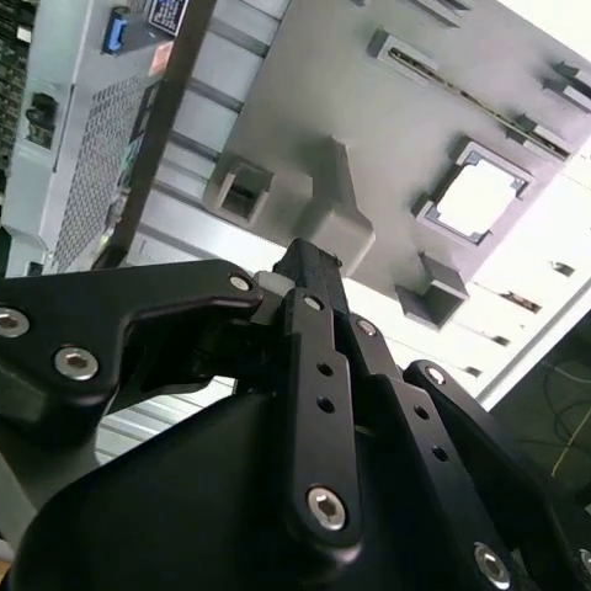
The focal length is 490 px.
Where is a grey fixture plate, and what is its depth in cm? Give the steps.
Pixel: (319, 86)
Endpoints: (263, 64), (539, 194)
Span in the image = √((539 − 263)² + (194 − 64)²) = 305 px
Actual span ≈ 21.6 cm
Depth = focal length × actual span / span in the image = 490 × 21.6 / 305 = 34.7 cm
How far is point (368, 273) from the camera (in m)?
0.395
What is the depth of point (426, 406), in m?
0.096
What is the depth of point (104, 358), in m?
0.074
